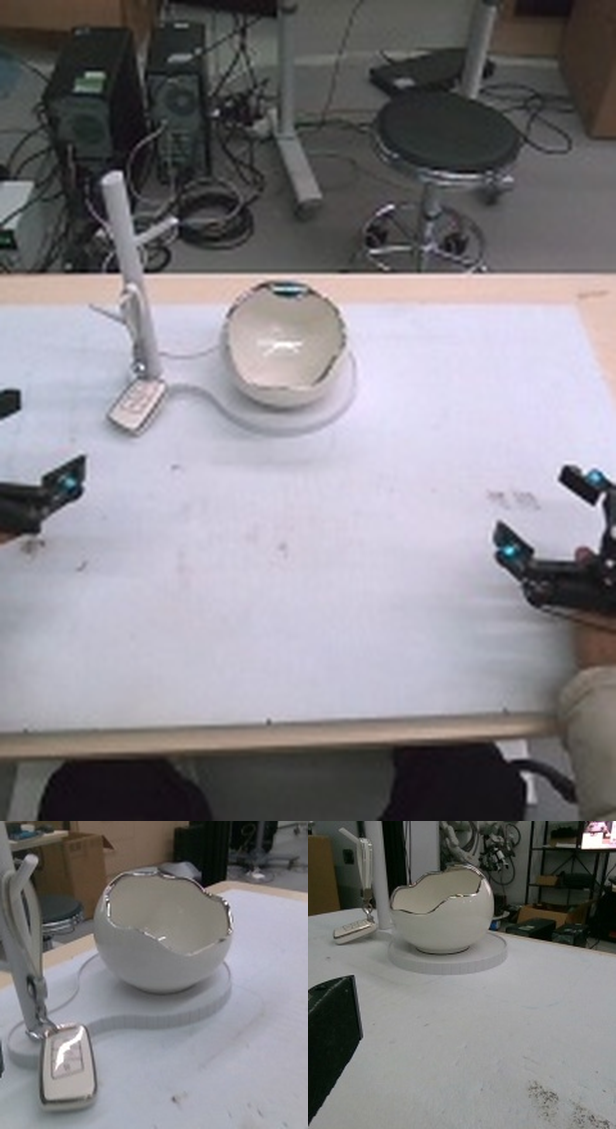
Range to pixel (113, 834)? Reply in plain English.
Pixel (113, 834) sits about 2.90 meters away.
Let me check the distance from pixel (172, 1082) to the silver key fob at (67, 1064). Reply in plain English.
Roughly 0.08 meters.
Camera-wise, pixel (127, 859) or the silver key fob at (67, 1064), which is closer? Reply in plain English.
The silver key fob at (67, 1064), by the look of it.
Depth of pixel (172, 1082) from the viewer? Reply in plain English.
I'd estimate 0.26 meters.
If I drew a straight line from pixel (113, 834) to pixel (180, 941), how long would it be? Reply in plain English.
About 2.78 meters apart.
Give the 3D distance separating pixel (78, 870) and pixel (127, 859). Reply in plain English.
Around 1.05 meters, point to point.
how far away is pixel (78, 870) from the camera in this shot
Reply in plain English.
Pixel (78, 870) sits about 2.15 meters away.
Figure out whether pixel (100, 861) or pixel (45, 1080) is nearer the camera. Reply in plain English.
That would be pixel (45, 1080).
